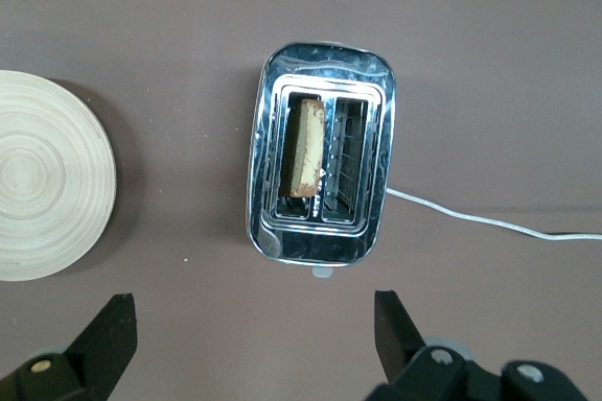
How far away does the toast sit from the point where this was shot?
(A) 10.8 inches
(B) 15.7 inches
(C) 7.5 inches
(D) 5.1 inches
(B)
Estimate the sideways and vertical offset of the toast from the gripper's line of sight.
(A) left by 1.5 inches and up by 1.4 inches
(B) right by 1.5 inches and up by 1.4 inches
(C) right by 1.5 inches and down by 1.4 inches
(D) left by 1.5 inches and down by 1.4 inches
(B)
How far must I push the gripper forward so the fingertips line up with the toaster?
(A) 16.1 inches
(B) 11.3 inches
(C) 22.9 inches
(B)
